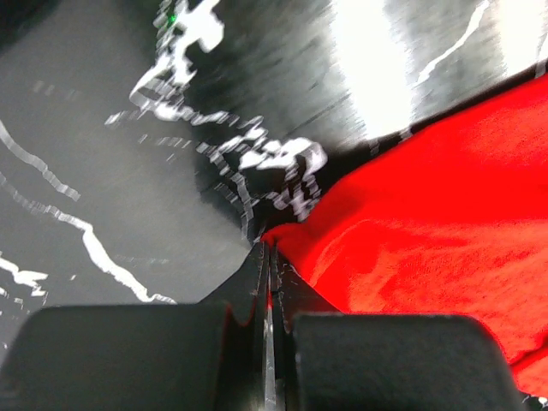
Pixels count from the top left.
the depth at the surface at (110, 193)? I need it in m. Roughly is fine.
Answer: Approximately 0.13m.
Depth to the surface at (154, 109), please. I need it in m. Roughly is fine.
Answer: Its depth is about 0.11m.
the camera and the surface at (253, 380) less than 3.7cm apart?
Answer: No
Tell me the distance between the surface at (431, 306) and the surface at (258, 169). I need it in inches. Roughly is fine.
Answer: Estimated: 5in.
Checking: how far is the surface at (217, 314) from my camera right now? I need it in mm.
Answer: The surface at (217, 314) sits about 34mm away.
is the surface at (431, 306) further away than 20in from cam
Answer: No
